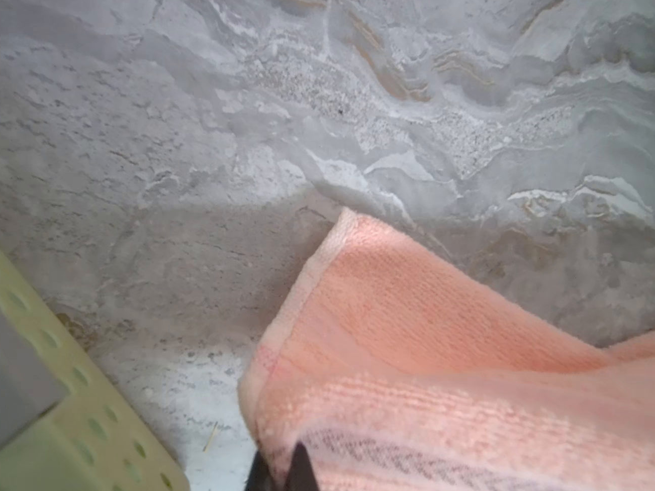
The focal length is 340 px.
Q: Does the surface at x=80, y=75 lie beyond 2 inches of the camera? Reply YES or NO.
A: YES.
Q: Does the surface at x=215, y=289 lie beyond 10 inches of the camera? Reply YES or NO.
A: NO.
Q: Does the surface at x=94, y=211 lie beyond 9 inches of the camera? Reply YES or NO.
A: NO.
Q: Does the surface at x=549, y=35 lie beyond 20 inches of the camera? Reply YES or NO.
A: NO.
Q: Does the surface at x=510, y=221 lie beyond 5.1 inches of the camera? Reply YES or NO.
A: YES.
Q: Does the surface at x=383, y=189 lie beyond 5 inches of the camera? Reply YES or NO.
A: YES.
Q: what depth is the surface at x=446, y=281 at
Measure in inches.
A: 7 inches.
